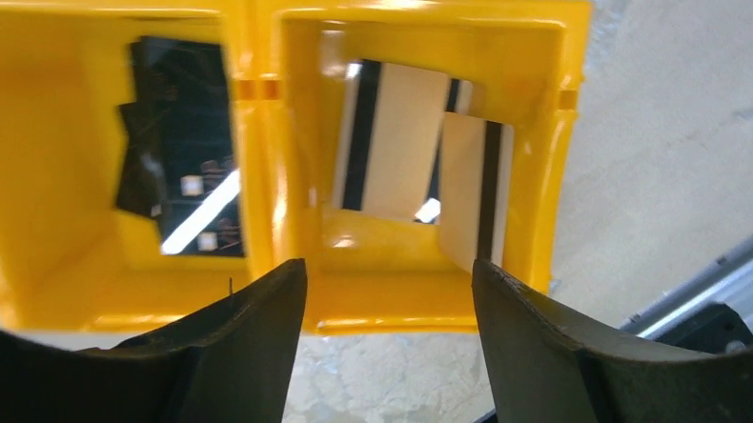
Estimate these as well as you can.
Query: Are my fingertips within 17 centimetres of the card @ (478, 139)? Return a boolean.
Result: true
